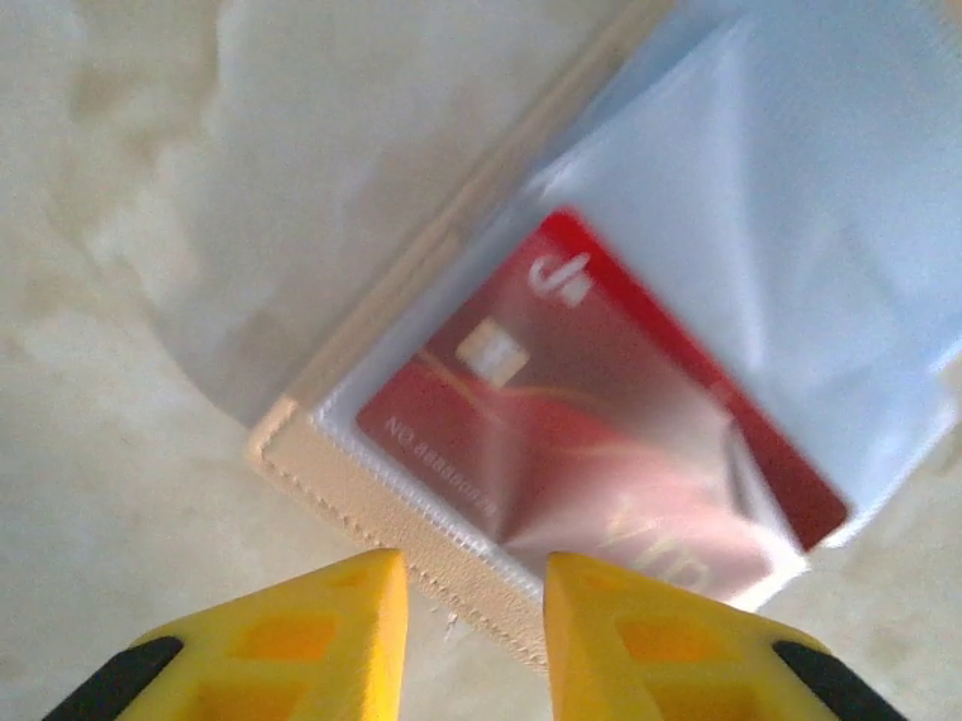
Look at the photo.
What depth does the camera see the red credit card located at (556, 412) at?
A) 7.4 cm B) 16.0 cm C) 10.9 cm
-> C
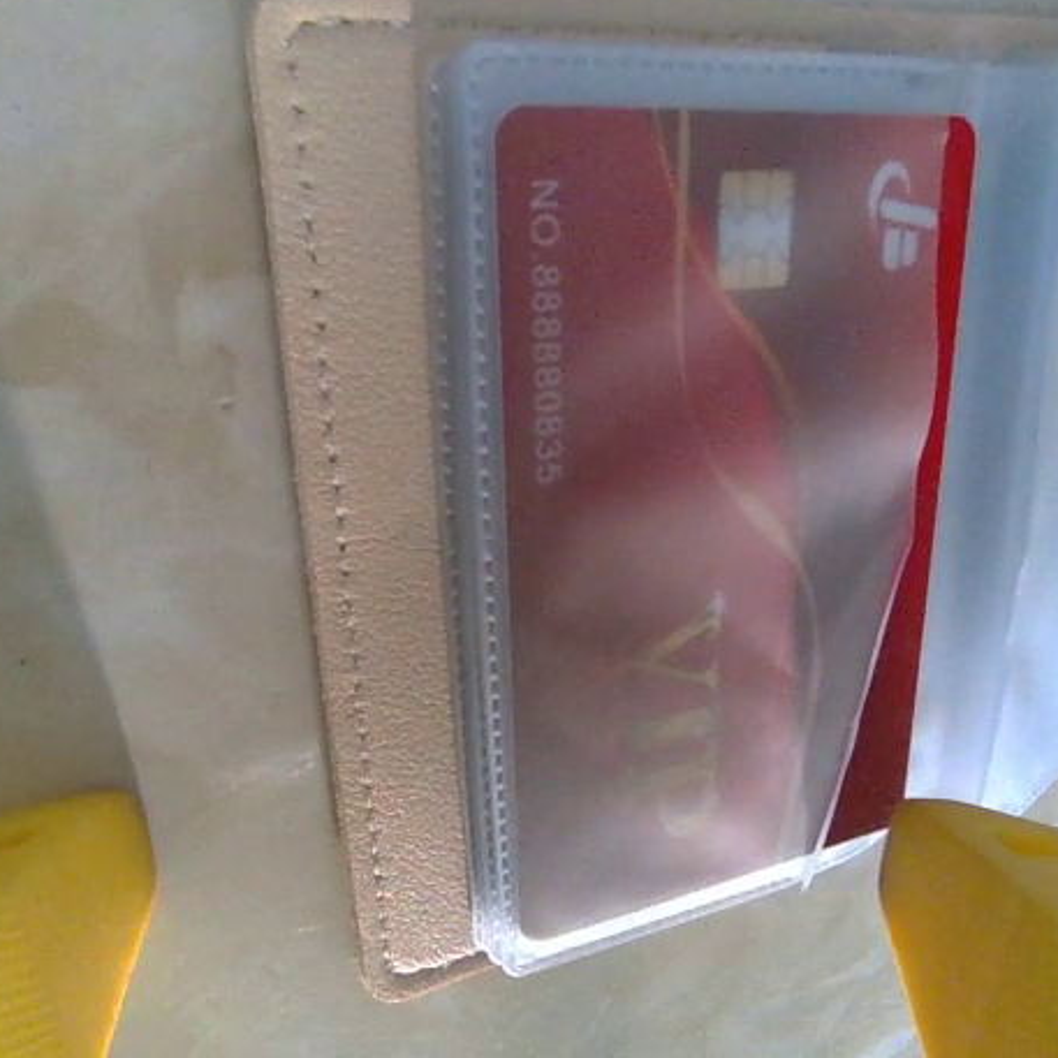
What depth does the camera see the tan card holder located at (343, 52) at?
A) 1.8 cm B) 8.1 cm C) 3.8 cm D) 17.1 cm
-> B
